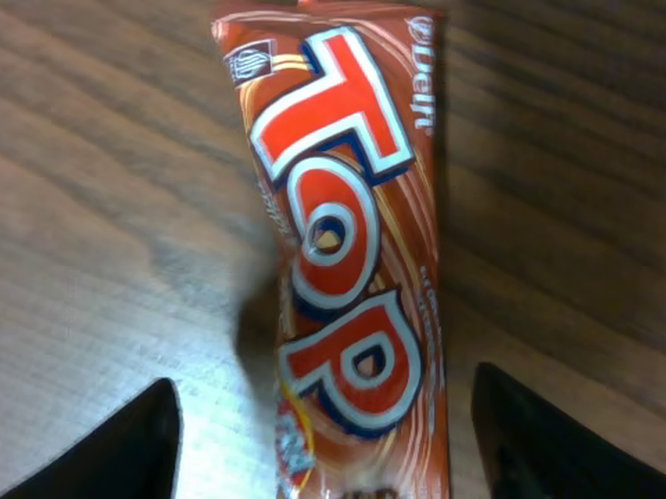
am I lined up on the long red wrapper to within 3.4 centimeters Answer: No.
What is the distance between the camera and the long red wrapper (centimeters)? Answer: Roughly 9.2 centimeters.
